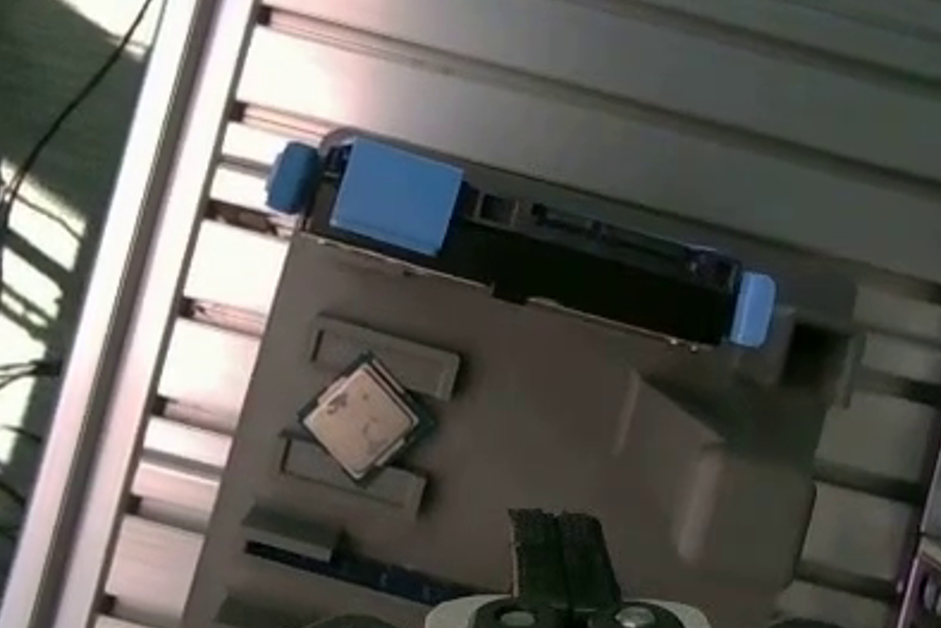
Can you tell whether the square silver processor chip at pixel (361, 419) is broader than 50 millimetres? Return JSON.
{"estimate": false}
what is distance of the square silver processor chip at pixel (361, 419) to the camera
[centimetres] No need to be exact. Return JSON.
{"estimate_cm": 35}
